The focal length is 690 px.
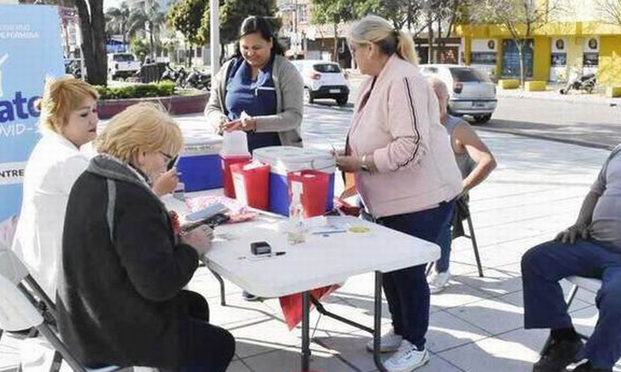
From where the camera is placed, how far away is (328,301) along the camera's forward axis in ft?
13.5

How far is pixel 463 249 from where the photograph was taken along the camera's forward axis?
5.10m

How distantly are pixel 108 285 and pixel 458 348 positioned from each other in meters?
1.96

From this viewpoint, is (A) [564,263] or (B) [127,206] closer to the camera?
(B) [127,206]

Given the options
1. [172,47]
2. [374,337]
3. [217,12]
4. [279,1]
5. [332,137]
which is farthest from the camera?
[172,47]

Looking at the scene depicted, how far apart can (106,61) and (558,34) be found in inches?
777

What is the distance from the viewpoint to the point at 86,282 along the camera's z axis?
2.10 m

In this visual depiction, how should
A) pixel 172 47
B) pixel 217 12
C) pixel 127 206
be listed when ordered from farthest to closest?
pixel 172 47
pixel 217 12
pixel 127 206

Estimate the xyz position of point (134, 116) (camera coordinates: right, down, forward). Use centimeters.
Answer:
(-57, -22, 225)

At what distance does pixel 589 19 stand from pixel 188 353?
28656 millimetres

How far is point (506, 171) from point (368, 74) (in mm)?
5861

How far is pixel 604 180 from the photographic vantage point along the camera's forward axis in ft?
11.1

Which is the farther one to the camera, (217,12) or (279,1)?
(279,1)

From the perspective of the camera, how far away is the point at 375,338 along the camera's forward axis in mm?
2786

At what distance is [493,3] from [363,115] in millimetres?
28108

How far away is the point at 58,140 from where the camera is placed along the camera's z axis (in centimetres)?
265

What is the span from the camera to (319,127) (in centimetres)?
1361

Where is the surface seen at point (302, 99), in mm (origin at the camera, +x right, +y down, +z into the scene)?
(-46, -485, 3871)

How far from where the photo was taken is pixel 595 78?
27.5 metres

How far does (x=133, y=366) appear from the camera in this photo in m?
2.27

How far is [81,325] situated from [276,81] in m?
2.03

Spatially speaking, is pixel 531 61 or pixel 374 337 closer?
pixel 374 337

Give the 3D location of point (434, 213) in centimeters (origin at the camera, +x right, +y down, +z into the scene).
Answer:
(56, 12, 307)
